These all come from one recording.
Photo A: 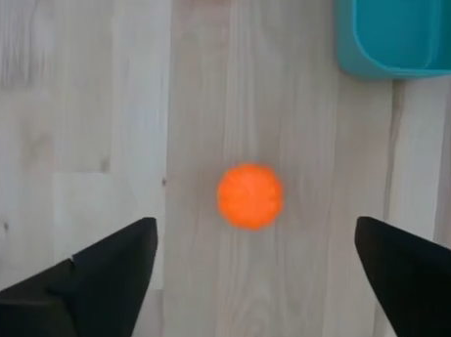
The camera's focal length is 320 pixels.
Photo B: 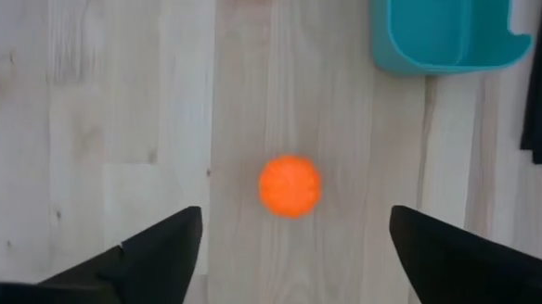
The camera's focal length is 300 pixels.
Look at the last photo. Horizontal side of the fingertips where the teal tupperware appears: right
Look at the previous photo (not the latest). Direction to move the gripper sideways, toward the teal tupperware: right.
